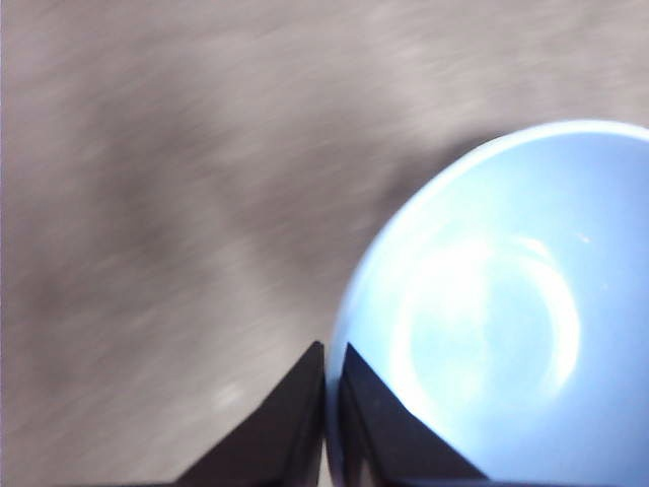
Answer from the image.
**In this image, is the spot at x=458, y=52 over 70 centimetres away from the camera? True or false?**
False

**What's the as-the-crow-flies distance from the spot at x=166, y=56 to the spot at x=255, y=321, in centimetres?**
~17.3 centimetres

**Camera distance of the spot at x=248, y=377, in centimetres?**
~25.2 centimetres

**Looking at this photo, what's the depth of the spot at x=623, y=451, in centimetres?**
~14.7 centimetres

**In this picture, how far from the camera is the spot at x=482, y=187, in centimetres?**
~13.0 centimetres

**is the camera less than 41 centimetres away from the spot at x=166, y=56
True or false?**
True

